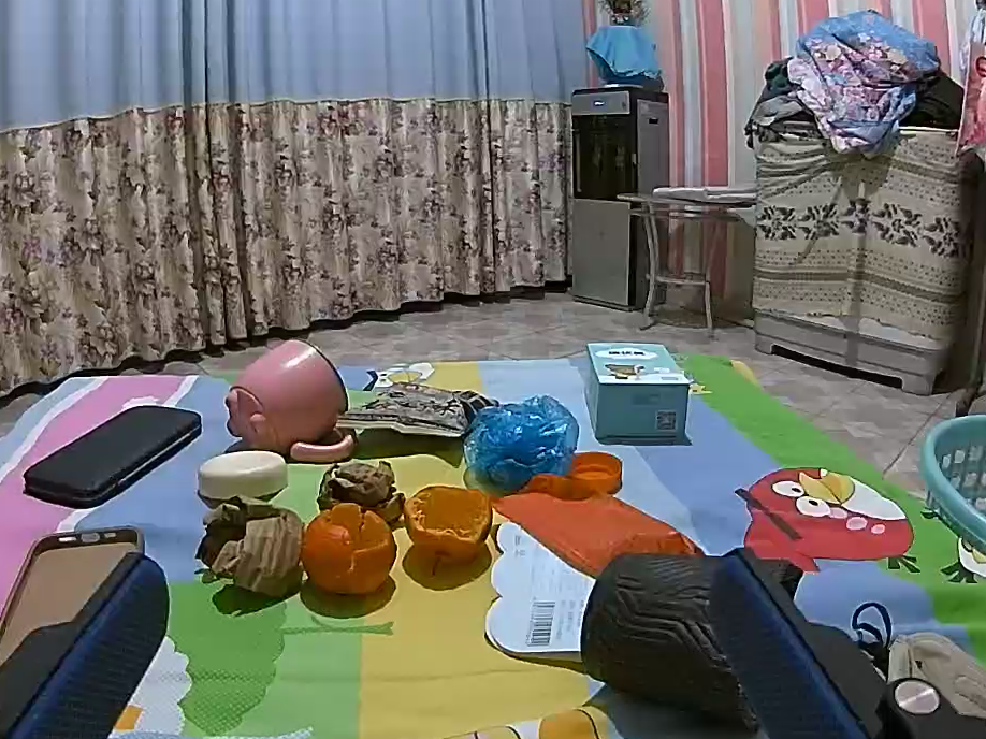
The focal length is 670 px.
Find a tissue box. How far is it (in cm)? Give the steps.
Location: (635, 394)
Edges: (585, 394), (690, 394)
Size in the image = 690 − 585 = 105 px
Actual size ≈ 8.1 cm
Distance from the camera = focal length × actual size / size in the image = 670 × 8.1 / 105 = 51.7 cm
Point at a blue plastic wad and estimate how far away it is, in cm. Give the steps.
Location: (522, 443)
Edges: (463, 456), (580, 434)
Size in the image = √((580 − 463)² + (456 − 434)²) = 119 px
Actual size ≈ 7.8 cm
Distance from the camera = focal length × actual size / size in the image = 670 × 7.8 / 119 = 43.9 cm
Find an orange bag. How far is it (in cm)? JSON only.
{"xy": [586, 529], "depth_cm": 32.9}
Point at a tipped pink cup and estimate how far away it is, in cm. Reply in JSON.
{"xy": [286, 405], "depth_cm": 47.3}
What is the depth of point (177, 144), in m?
2.19
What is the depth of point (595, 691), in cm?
24.8
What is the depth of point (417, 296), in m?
2.99
